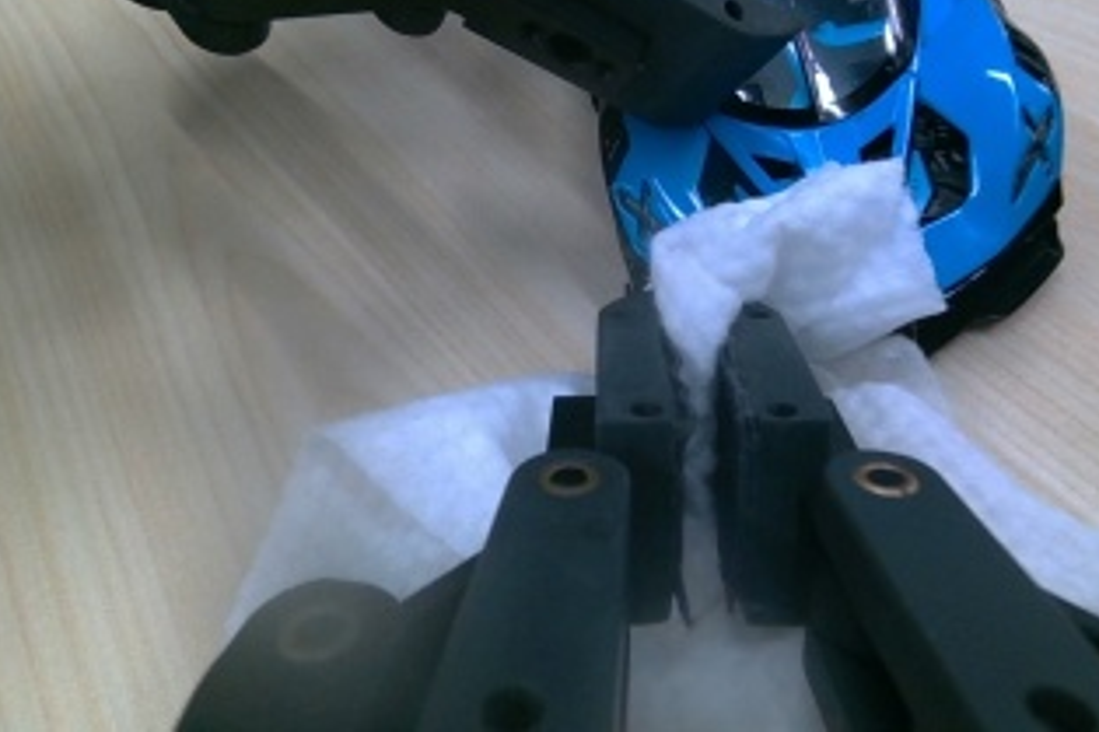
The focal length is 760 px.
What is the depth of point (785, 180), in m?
0.112
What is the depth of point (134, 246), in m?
0.161
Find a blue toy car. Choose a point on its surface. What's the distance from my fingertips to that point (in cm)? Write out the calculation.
Where the fingertips would meet: pixel (678, 355), depth ≈ 11.2 cm
Blue toy car: pixel (911, 78), depth ≈ 11.6 cm
Ahead = object depth − fingertip depth = 11.6 − 11.2 = 0.4 cm
Right of the fingertips ≈ 3.6 cm
Down from the fingertips ≈ -4.2 cm
Total distance = √(ahead² + right² + down²) = √(0.4² + 3.6² + (-4.2)²) = 5.5 cm
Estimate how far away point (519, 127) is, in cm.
15.8
